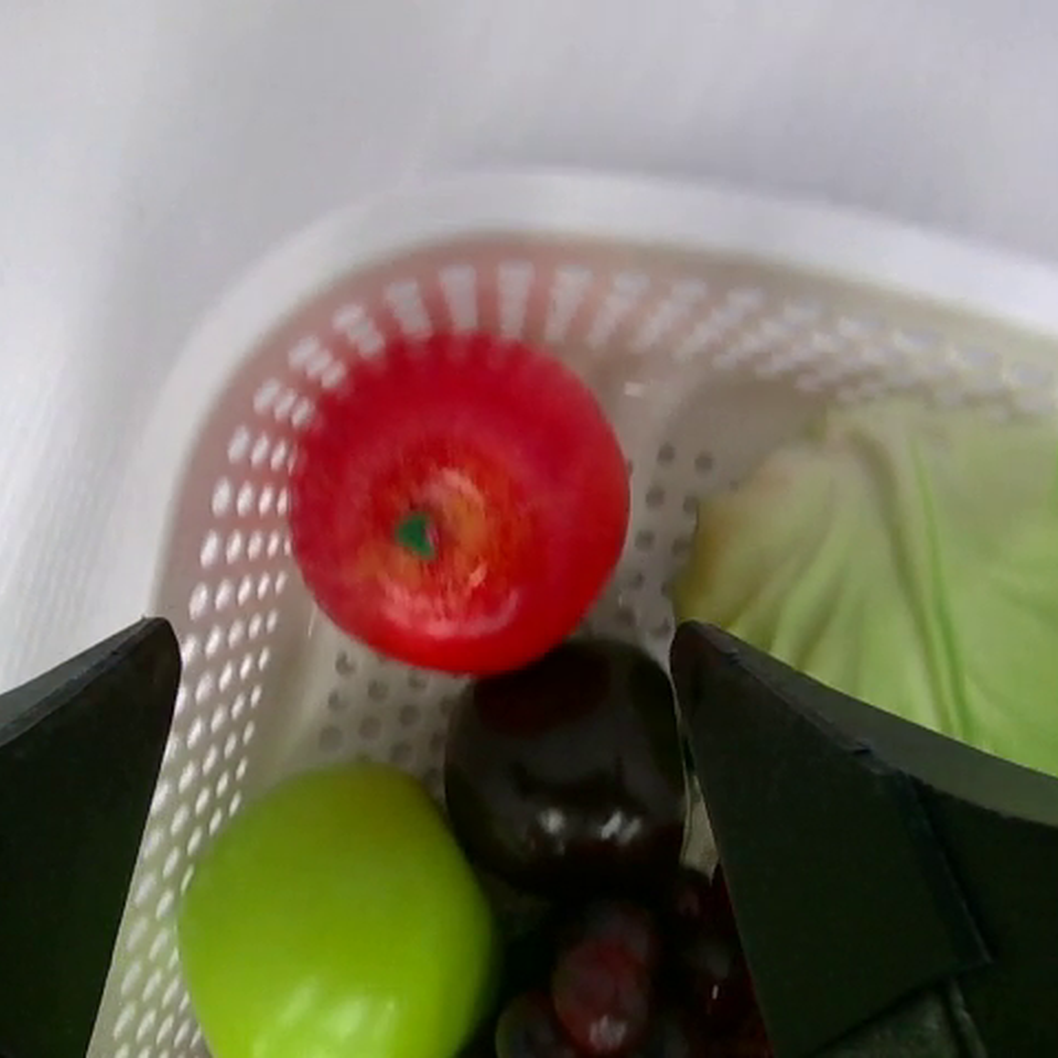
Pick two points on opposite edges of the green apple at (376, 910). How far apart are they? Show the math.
Real span ≈ 7.2 cm
Endpoints: (181, 910), (490, 910)
Span in pixels = 490 - 181 = 309 px
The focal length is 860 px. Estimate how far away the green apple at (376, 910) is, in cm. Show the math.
Distance = focal length × real span / span in pixels = 860 × 7.2 / 309 = 20.0 cm
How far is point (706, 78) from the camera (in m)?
0.227
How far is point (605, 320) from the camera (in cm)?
19.7
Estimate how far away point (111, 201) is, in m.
0.237
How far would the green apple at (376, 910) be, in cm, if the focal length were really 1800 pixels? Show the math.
Distance = focal length × real span / span in pixels = 1800 × 7.2 / 309 = 41.9 cm
